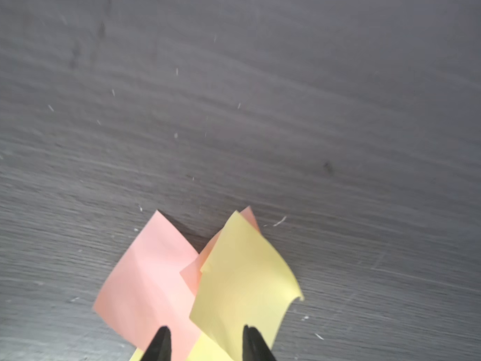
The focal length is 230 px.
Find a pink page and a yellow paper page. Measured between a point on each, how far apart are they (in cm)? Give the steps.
Pink page: at (145, 297), depth ≈ 15.8 cm
Yellow paper page: at (248, 287), depth ≈ 15.4 cm
Offset in the image plane ≈ 6.9 cm
Depth offset = 15.8 − 15.4 = 0.4 cm
Straight-line distance = √(offset in the image plane² + depth offset²) = √(6.9² + 0.4²) = 6.9 cm
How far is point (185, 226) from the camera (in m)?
0.17
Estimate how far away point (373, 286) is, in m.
0.19
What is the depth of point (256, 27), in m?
0.20
